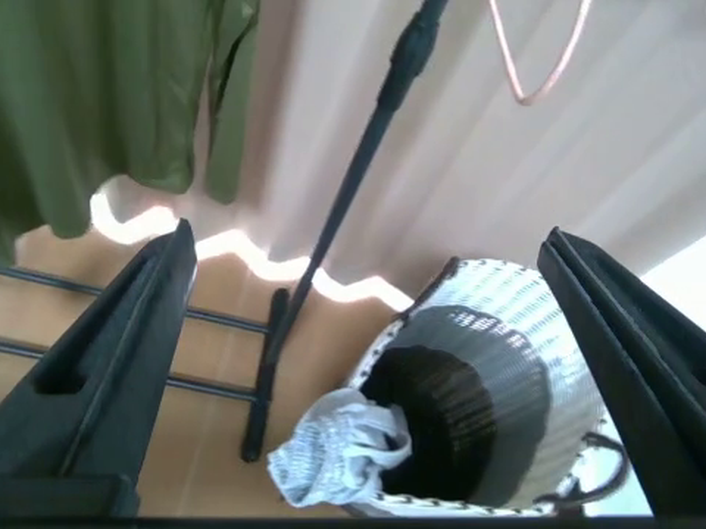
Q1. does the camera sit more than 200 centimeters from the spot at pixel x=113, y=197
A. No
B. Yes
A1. A

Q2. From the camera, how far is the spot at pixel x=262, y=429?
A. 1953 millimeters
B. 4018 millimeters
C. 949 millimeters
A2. C

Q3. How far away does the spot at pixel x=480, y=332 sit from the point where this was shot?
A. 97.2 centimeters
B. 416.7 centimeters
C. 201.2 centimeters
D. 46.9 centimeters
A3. A

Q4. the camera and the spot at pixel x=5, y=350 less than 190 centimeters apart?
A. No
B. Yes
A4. B

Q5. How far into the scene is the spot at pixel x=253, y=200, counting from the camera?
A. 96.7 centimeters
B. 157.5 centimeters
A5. A

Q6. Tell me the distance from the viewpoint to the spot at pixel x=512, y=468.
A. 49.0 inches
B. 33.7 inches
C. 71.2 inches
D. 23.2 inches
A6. B

